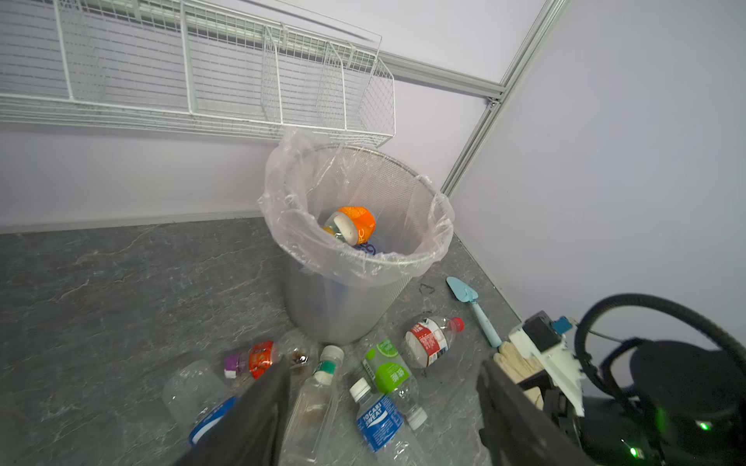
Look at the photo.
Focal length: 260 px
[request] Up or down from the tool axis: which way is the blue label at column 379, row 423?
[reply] Move the gripper down.
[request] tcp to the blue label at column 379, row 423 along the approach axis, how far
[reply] Still 0.173 m.
